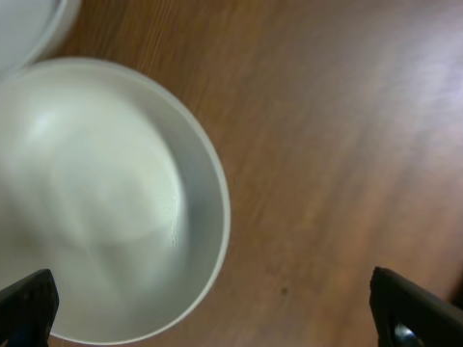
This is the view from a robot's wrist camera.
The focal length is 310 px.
> Based on this wrist cam shot, is the white bowl at [90, 194] left of where the TCP is now? (yes/no)
yes
> how much further does the gripper need to advance to be level with the white bowl at [90, 194]
16.0 cm in the pointing direction.
